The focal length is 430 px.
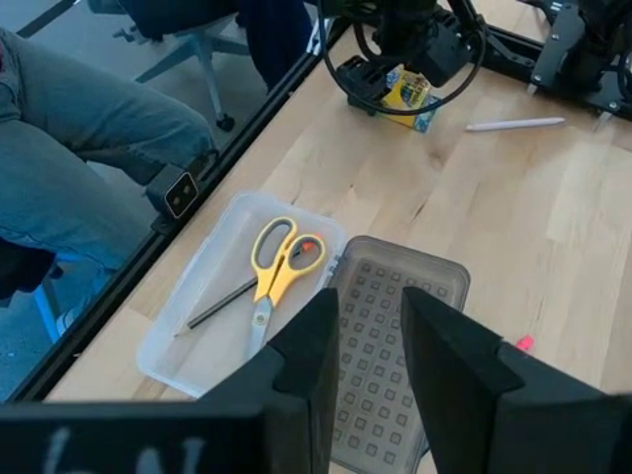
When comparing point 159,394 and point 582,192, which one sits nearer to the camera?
point 159,394

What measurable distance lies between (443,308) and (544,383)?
31 millimetres

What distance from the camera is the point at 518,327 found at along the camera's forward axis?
446 millimetres

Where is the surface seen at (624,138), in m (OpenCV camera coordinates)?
(0.432, -0.137, 0.575)

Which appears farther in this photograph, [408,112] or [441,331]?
[408,112]

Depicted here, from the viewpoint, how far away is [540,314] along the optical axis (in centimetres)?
45.2

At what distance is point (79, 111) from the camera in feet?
2.30

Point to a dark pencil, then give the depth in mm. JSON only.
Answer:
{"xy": [220, 306], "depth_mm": 454}

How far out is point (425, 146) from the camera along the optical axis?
0.57 meters

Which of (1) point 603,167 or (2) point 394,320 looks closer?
(2) point 394,320

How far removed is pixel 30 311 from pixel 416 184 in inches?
51.40

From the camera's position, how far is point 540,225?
507 mm

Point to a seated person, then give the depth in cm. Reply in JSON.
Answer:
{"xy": [33, 145], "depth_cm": 63.2}

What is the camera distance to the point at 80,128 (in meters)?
0.71

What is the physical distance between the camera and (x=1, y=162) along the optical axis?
1.968 ft

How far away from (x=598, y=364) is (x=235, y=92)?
1.68m

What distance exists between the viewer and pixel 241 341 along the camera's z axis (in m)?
0.44

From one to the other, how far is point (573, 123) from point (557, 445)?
66.5 cm

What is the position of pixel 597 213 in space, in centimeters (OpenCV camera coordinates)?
(35.1, -2.9, 51.5)
